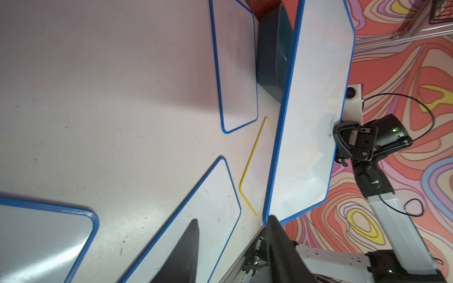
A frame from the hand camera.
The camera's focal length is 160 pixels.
### What's the camera's distance to the blue-framed whiteboard at <48, 233>? I need it in centimetres.
approx. 14.9 centimeters

### Is the blue-framed whiteboard at <48, 233> on the left or right of the gripper as seen in the photo?
left

### Robot, how far up or down in your own frame do you need to shift to line up with the blue-framed whiteboard at <48, 233>? I need it in centimetres.
5.4 centimeters down

